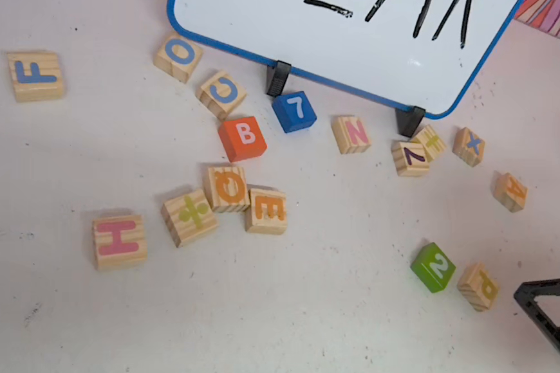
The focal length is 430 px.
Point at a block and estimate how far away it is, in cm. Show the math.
Pixel: (35, 69)
Edge pixels: (34, 51), (38, 99)
Apparent span = sqrt((38 - 34)^2 + (99 - 51)^2) = 48 px
Actual span ≈ 3.2 cm
Depth = focal length * actual span / apparent span = 430 * 3.2 / 48 = 28.7 cm
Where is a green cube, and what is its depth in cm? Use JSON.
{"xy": [434, 267], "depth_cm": 37.7}
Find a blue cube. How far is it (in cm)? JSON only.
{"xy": [293, 107], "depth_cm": 37.9}
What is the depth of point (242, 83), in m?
0.39
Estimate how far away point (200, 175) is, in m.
0.33
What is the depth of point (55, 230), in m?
0.27
